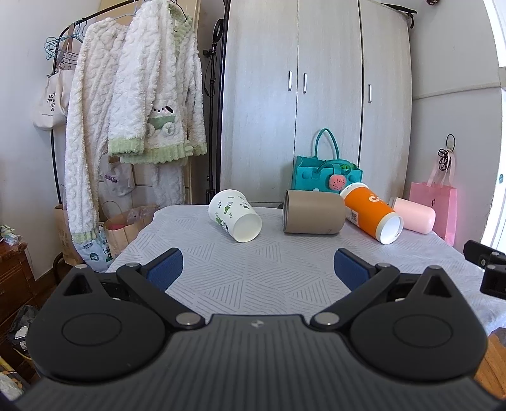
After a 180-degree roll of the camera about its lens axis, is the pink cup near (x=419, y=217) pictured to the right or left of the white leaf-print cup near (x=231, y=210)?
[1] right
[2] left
2
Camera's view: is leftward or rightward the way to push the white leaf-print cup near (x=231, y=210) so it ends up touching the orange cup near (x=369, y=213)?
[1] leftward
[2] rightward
2
